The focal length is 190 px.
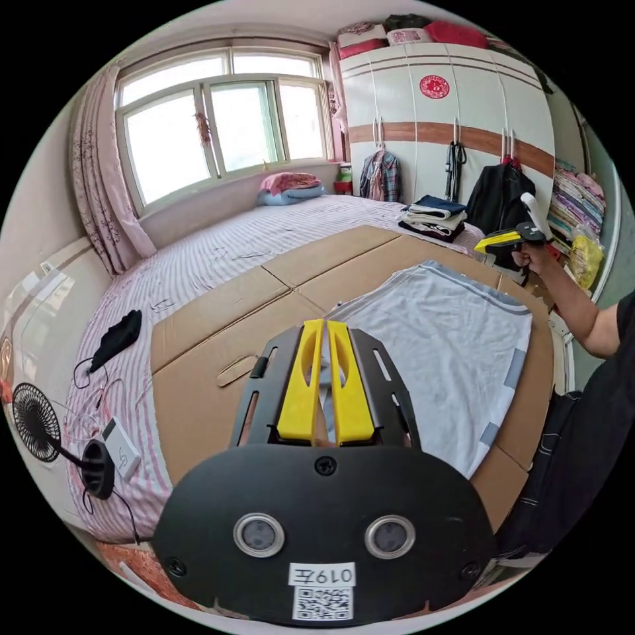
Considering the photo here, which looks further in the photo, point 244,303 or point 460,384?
point 244,303

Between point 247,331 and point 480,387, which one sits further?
point 247,331

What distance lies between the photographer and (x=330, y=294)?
0.630 meters

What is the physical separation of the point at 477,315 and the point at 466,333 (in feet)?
0.355

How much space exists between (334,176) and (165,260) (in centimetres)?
308.3

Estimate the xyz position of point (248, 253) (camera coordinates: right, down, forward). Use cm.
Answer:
(-45.6, -42.8, 107.2)

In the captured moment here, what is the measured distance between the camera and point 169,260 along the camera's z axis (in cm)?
131.2

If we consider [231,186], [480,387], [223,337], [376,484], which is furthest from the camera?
[231,186]

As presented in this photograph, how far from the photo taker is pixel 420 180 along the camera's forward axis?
1.878 metres

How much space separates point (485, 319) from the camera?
1.493 feet

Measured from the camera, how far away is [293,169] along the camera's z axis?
2.324 metres

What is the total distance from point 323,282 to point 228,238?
119.9 centimetres

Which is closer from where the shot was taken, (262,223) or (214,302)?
(214,302)

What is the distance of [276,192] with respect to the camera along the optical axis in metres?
1.901

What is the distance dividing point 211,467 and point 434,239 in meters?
1.306

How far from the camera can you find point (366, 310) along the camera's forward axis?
54.8cm

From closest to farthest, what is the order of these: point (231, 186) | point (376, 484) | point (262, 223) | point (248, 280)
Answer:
1. point (376, 484)
2. point (248, 280)
3. point (262, 223)
4. point (231, 186)

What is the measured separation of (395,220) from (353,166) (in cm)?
224.6

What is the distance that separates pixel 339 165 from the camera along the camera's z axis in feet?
8.934

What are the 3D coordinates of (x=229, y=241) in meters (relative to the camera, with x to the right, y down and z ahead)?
(-0.743, -0.657, 1.328)

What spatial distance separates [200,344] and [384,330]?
57.2 cm

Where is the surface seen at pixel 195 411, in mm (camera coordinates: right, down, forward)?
(-318, 227, 374)

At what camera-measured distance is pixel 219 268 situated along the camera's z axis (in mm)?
981
